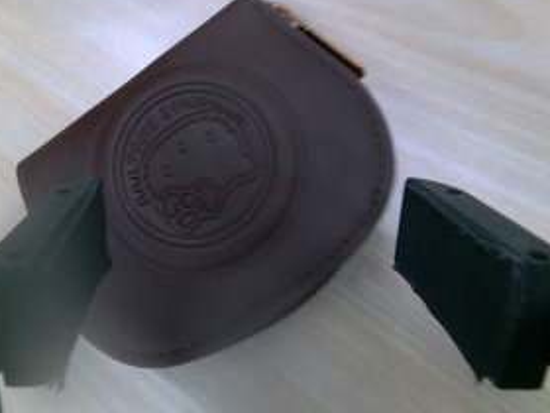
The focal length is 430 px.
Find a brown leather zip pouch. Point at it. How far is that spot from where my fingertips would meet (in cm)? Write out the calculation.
Where the fingertips would meet: pixel (247, 201), depth ~ 11.2 cm
Brown leather zip pouch: pixel (232, 146), depth ~ 12.3 cm
Forward = object depth - fingertip depth = 12.3 - 11.2 = 1.1 cm
Right of the fingertips ~ -0.3 cm
Down from the fingertips ~ -1.5 cm
Total distance = sqrt(forward**2 + right**2 + down**2) = sqrt(1.1**2 + (-0.3)**2 + (-1.5)**2) = 1.9 cm
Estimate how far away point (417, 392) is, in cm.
12.6
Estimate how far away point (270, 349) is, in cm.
13.8
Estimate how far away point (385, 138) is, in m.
0.11
